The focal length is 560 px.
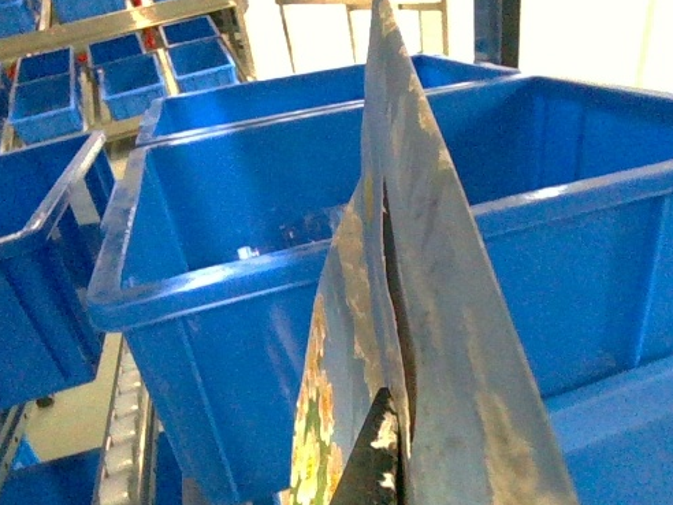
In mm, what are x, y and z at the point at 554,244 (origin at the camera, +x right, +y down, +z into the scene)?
(134, -5, 336)

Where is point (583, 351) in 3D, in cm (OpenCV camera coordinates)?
(17.6, 7.0, 38.3)

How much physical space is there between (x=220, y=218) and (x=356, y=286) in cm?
49.6

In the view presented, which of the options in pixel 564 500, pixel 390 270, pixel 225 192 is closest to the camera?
pixel 564 500

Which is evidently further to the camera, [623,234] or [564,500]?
[623,234]

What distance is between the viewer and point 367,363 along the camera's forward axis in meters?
0.123

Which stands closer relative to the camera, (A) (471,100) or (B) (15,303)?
(B) (15,303)

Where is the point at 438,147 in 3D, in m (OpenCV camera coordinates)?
(0.016, -0.016, 0.087)

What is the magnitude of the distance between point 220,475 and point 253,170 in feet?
1.180

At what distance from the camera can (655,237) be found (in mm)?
350

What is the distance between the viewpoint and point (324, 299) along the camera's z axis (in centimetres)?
17.5

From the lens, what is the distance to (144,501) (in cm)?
43.7

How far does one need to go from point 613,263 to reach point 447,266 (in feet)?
1.060

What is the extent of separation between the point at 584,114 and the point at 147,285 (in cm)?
49.0

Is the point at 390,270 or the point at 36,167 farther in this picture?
the point at 36,167

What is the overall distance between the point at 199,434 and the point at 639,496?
10.86 inches

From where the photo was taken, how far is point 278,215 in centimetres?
64.5

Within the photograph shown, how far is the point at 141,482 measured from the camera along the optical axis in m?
0.437

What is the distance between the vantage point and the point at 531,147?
67.1cm

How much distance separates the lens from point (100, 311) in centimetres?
26.4

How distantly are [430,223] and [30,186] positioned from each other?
846 millimetres

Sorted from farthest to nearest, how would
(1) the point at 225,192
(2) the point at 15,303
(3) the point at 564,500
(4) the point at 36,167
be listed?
(4) the point at 36,167, (1) the point at 225,192, (2) the point at 15,303, (3) the point at 564,500

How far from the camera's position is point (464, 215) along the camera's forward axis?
0.253ft
